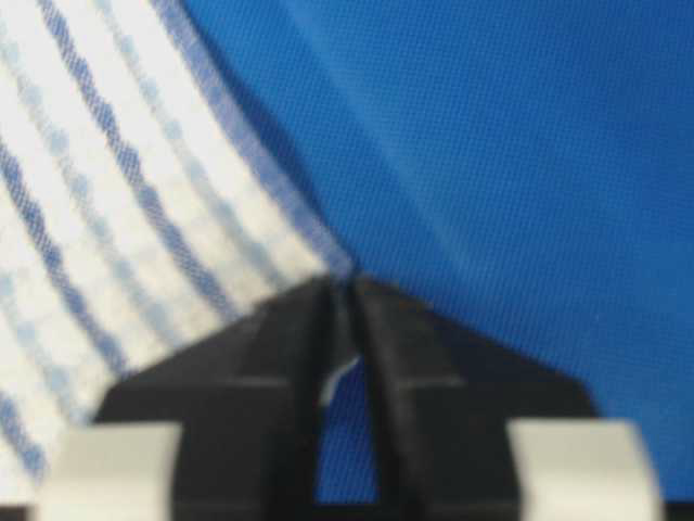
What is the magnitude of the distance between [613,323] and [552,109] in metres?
0.048

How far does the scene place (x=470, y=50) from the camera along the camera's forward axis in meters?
0.152

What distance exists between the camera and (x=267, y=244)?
0.485 ft

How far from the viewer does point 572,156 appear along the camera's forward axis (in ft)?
0.499

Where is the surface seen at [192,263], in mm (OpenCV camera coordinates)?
(-31, -1, 144)

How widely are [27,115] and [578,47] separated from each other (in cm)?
11.8

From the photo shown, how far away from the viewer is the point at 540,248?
0.151m

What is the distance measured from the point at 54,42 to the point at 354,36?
0.063 meters

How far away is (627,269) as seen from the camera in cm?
15.1

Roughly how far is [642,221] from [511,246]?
2.9 centimetres

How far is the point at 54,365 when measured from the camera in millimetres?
145

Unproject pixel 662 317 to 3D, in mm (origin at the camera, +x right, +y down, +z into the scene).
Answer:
(68, 10, 151)

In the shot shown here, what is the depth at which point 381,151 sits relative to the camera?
15.1 cm

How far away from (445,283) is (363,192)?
0.026 m

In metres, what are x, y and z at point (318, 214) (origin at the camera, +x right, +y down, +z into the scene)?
(-0.006, -0.012, 0.150)

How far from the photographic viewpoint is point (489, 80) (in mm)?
152

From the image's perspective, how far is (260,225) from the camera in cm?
14.5
